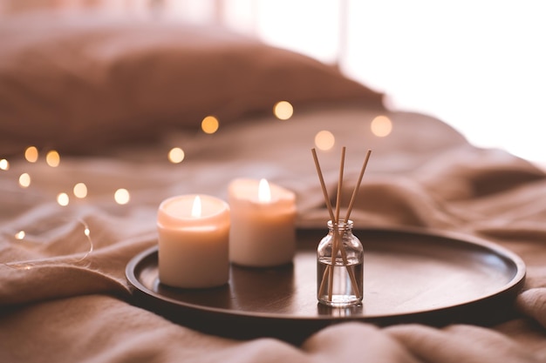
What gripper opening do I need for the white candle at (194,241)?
about 2.5in
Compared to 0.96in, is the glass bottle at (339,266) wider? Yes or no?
yes
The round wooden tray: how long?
about 13.6in
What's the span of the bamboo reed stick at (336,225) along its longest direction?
about 5.1in
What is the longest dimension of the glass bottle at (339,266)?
about 3.0in
